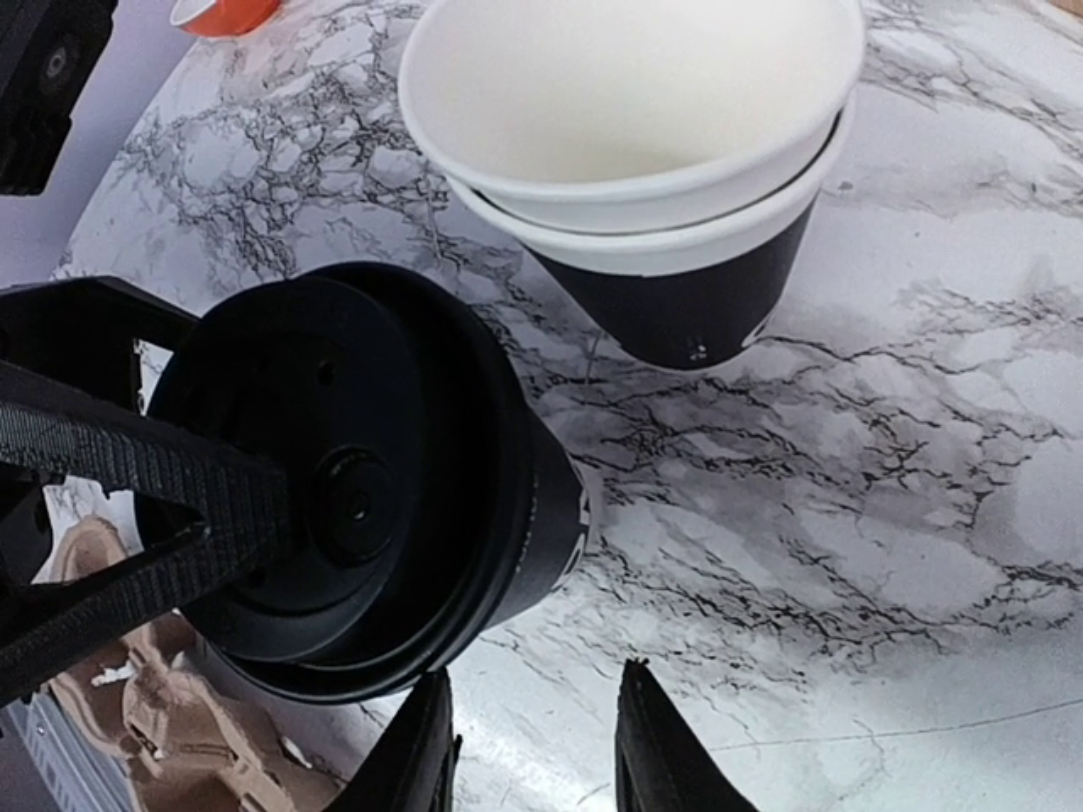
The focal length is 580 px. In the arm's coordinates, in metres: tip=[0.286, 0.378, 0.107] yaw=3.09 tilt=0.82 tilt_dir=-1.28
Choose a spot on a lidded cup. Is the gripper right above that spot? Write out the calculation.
Lidded cup: at (374, 491)
Where the gripper would land: (631, 640)
Offset right in the picture ≈ -0.018 m
Offset up in the picture ≈ 0.034 m
Picture right, in the arm's axes = (cos(yaw), sin(yaw)) = (cos(3.09), sin(3.09)) = (-0.999, 0.052)
Picture up, in the arm's axes = (-sin(yaw), cos(yaw)) = (-0.052, -0.999)
Move = offset right * picture right + offset up * picture up = -0.018 * (-0.999, 0.052) + 0.034 * (-0.052, -0.999) = (0.016, -0.035) m
New position = tip + move = (0.286, 0.378) + (0.016, -0.035) = (0.302, 0.343) m
Distance to move = sqrt(0.016^2 + (-0.035)^2) = 0.038 m
Lined up (within 0.02 m)? 0.038 >= 0.02, so no
